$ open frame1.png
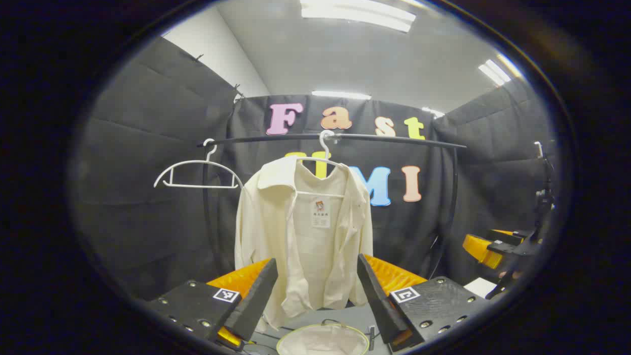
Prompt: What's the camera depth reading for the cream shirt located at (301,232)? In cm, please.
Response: 42.4 cm

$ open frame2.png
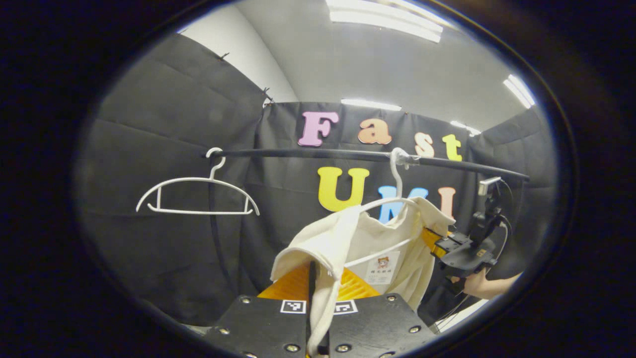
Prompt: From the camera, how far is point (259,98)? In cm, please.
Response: 125.0 cm

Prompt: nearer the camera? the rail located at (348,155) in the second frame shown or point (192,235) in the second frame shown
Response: The rail located at (348,155) in the second frame shown

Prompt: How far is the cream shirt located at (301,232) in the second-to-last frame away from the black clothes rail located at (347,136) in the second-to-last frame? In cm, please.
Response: 33.2 cm

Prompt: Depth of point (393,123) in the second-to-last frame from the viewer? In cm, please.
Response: 106.8 cm

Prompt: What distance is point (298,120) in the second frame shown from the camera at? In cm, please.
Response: 112.3 cm

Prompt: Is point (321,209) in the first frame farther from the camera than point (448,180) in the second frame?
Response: No

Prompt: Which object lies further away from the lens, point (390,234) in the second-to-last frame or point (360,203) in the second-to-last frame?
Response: Point (390,234) in the second-to-last frame

